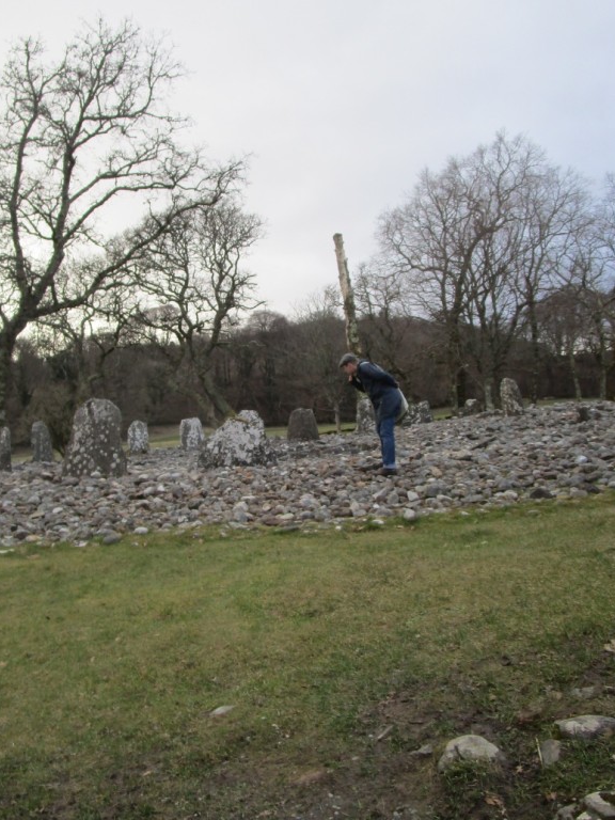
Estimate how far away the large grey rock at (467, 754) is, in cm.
237.3
